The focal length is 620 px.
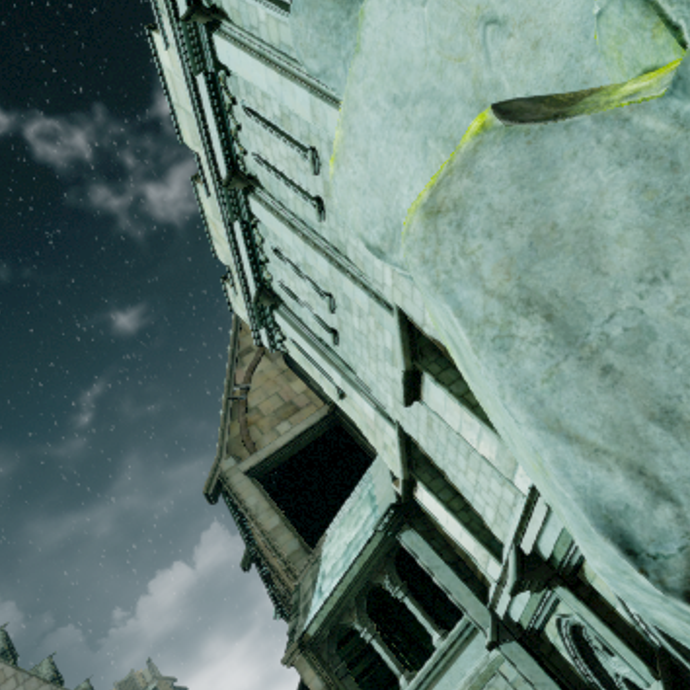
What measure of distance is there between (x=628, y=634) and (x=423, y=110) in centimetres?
821

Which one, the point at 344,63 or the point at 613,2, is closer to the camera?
the point at 613,2

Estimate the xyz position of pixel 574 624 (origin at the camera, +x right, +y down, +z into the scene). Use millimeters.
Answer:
(3877, 4709, 10577)

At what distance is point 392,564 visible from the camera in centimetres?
1458

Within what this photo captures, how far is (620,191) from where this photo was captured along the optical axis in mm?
2281

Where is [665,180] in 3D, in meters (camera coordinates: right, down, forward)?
(1.15, -0.59, 2.19)

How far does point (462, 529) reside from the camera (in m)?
11.2

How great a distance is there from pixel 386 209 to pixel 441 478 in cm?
795

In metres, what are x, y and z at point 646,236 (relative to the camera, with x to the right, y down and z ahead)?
(1.10, -0.40, 2.23)

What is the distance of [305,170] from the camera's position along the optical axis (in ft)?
34.3

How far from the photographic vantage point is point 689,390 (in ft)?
7.12

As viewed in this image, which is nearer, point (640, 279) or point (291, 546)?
point (640, 279)

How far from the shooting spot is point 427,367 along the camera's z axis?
923 centimetres

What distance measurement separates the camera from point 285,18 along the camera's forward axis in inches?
335

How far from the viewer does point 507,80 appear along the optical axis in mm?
3485

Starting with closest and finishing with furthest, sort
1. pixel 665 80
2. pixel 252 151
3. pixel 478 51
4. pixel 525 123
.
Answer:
pixel 665 80 → pixel 525 123 → pixel 478 51 → pixel 252 151

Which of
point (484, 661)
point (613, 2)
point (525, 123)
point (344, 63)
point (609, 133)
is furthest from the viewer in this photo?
point (484, 661)

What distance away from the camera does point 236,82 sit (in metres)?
10.8

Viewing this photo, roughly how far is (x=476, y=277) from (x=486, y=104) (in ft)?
5.20

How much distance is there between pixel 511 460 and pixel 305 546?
10.8 meters

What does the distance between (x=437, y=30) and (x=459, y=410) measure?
5941 millimetres

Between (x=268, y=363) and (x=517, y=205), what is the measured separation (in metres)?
20.1

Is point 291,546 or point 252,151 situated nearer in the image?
point 252,151
